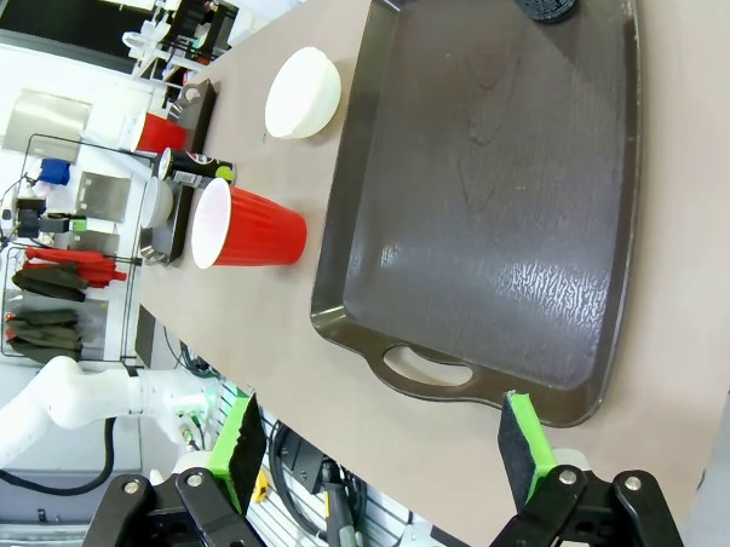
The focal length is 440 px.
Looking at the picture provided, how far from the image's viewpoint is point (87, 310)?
382.1 cm

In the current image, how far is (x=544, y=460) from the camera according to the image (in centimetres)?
9.5

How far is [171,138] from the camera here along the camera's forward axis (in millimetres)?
884

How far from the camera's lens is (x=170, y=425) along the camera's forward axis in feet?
3.058

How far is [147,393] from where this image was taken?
2.950ft

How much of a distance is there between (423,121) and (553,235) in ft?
0.554

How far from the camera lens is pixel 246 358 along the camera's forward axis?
22.68 inches

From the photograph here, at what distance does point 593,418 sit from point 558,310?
7.5 centimetres

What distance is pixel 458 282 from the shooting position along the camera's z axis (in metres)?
0.334

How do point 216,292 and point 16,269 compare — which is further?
point 16,269

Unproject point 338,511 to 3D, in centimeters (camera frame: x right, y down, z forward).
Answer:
(-3.9, 33.8, 56.3)

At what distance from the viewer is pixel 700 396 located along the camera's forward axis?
19.3 centimetres

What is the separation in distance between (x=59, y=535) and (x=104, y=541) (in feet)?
15.606

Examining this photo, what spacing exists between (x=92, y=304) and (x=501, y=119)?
4568 millimetres

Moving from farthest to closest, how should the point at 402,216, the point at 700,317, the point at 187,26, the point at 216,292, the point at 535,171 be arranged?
the point at 187,26 > the point at 216,292 > the point at 402,216 > the point at 535,171 > the point at 700,317

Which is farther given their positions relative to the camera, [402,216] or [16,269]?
[16,269]

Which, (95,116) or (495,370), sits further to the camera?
(95,116)

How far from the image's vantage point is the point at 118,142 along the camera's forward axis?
13.105 feet

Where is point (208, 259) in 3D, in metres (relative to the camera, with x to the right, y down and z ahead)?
(-0.173, -0.016, 0.467)

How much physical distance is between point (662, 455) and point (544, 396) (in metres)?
0.089

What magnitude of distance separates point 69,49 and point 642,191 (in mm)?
5094

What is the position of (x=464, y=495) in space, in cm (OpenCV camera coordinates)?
(7.6, 17.1, 30.4)

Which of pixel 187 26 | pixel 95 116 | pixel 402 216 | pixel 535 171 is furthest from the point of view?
pixel 95 116
